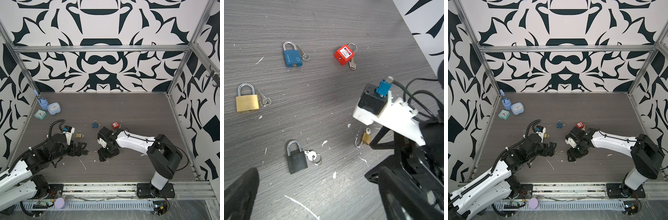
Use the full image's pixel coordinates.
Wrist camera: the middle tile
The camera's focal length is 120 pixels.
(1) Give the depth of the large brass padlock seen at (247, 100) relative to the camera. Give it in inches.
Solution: ~7.9 inches.
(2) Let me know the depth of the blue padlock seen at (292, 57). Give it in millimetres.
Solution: ~266 millimetres.
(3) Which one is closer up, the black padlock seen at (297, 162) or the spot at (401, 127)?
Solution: The spot at (401, 127).
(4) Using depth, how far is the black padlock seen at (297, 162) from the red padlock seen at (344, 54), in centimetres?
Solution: ~27.5 centimetres.
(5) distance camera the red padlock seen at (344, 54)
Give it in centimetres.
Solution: ~33.7 centimetres.
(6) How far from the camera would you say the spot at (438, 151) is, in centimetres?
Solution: ~17.1 centimetres.
